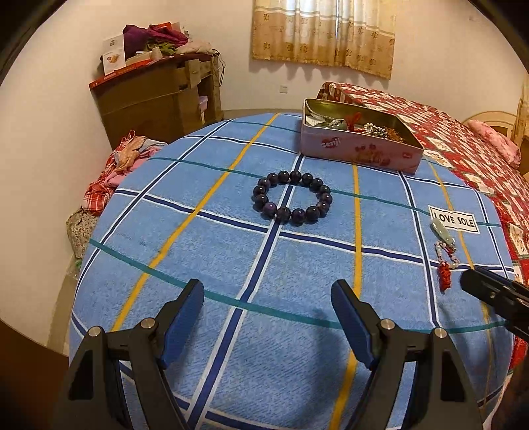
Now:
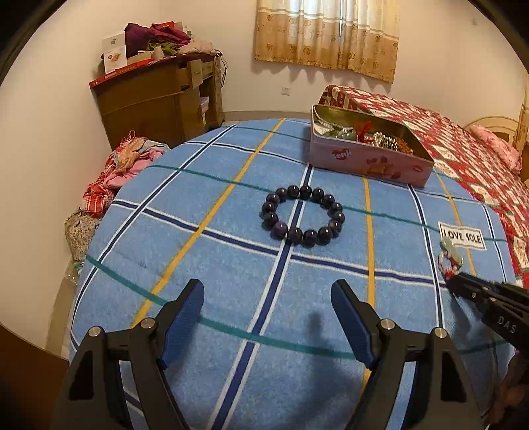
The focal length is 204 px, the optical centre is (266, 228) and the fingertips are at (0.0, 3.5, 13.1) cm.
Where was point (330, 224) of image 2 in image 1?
[317, 205]
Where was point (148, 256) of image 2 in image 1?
[147, 236]
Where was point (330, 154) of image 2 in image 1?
[320, 143]
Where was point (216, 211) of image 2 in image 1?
[211, 195]
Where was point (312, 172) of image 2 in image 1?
[303, 160]
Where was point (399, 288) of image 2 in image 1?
[387, 264]
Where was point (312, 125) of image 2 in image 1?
[303, 117]
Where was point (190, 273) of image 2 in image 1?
[186, 248]
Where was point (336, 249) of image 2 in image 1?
[323, 227]
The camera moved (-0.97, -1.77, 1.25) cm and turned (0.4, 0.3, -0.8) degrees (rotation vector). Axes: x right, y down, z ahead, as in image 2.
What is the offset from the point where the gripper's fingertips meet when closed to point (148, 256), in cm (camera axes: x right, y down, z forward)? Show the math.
In image 1: (147, 236)
Lens distortion: too large to triangulate
Depth by eye ≈ 15.4 cm
Right of the camera ≈ -10.3 cm
Down from the camera ≈ 2.5 cm
From the fingertips = (right, down, depth) - fingertips = (-10.3, 2.5, 15.4) - (0.0, 3.5, 13.1) = (-10.3, -1.0, 2.3) cm
Would closing now pinch that exact spot? no
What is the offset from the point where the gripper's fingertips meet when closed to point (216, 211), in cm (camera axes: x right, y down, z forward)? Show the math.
In image 1: (211, 195)
Lens distortion: too large to triangulate
Depth by eye ≈ 19.8 cm
Right of the camera ≈ -5.0 cm
Down from the camera ≈ -1.6 cm
From the fingertips = (right, down, depth) - fingertips = (-5.0, -1.6, 19.8) - (0.0, 3.5, 13.1) = (-5.0, -5.1, 6.7) cm
Would closing now pinch that exact spot? no
